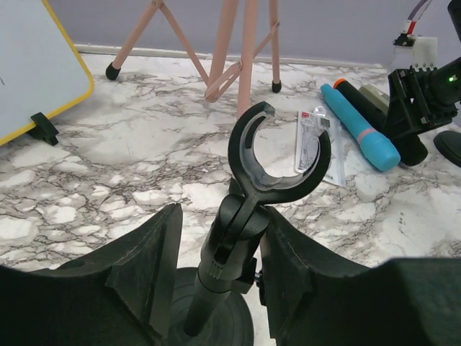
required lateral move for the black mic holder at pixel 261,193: Right
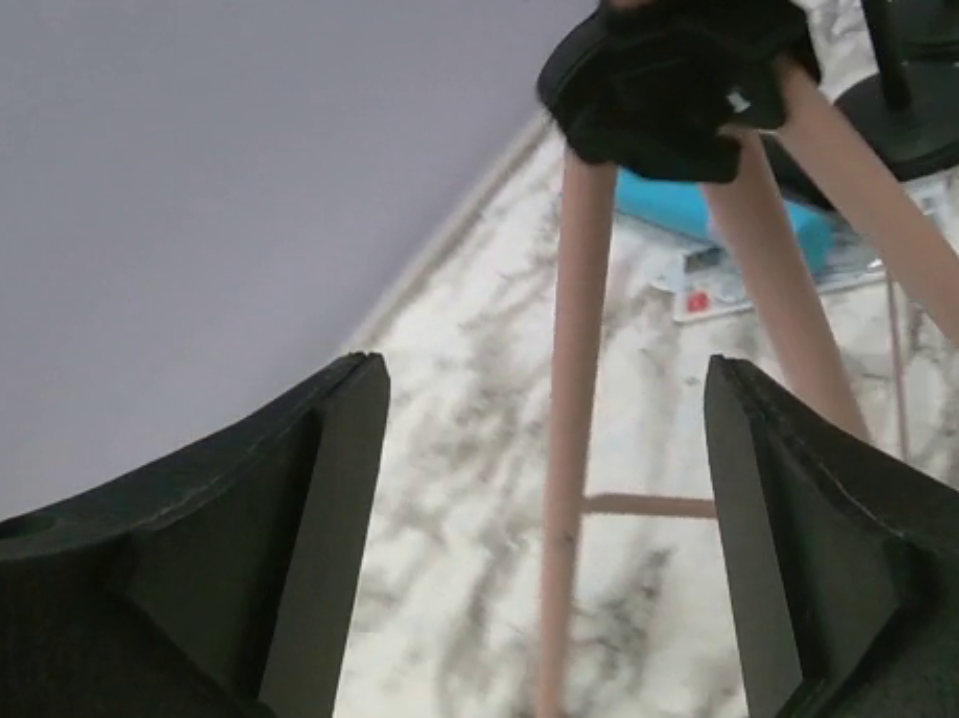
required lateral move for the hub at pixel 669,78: Right
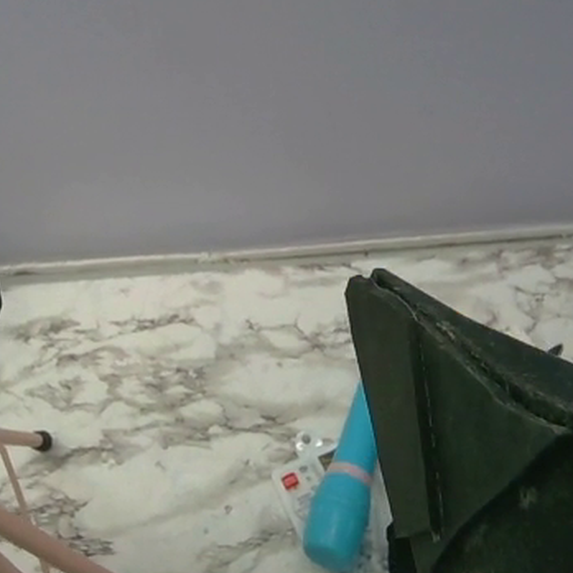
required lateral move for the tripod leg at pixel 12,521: Left
